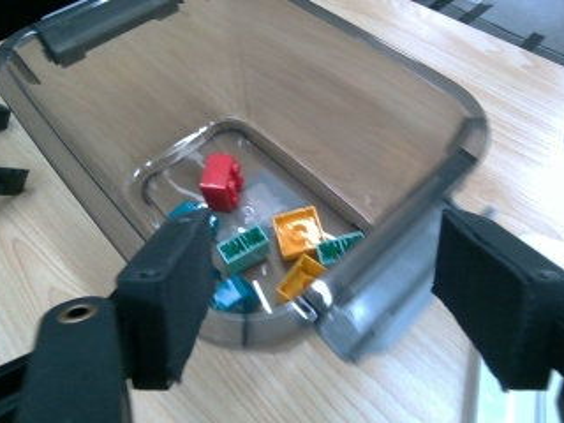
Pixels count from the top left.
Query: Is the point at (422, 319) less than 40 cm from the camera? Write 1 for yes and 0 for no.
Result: 1
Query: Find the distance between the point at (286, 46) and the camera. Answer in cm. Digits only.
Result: 25.3
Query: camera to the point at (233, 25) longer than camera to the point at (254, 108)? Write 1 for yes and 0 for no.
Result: 0
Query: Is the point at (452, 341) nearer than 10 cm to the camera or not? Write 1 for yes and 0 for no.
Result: 0
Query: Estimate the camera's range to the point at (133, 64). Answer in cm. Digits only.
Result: 27.7
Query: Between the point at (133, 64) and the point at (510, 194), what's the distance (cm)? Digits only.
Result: 30.2
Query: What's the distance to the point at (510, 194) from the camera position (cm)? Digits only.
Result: 29.6
